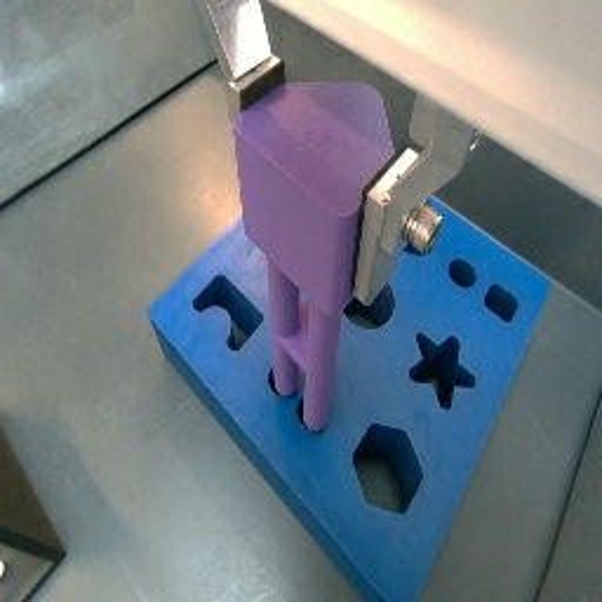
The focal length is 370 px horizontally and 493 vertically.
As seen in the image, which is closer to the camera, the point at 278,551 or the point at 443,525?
the point at 443,525

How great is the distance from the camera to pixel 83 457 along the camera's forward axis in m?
0.276

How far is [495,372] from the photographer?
0.842ft

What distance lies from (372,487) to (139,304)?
0.234m

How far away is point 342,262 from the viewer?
125 millimetres

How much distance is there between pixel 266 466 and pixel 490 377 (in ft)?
0.529

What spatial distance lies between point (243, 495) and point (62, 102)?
37.2 centimetres

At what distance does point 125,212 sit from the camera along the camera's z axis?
38.7 cm

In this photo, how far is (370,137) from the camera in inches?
5.07

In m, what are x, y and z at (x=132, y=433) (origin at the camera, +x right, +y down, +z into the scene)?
(-0.126, 0.078, 0.285)

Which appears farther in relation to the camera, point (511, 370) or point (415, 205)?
point (511, 370)

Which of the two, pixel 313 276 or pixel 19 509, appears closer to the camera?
pixel 313 276

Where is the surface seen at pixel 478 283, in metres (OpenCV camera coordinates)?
(0.147, -0.010, 0.290)

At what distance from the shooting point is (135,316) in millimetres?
331

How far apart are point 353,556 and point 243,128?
0.179 metres

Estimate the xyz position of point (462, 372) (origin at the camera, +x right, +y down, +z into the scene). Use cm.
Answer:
(12.1, 3.9, 26.2)

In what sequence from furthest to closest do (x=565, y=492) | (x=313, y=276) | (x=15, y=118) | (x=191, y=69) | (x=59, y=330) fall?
(x=191, y=69) → (x=15, y=118) → (x=59, y=330) → (x=565, y=492) → (x=313, y=276)

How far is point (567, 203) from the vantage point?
322 mm

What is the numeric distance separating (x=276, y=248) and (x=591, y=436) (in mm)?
294

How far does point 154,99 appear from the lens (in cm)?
46.6

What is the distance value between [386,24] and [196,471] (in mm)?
258

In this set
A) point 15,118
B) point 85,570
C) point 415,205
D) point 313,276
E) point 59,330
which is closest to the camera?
point 415,205

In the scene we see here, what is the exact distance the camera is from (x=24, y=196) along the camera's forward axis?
394mm
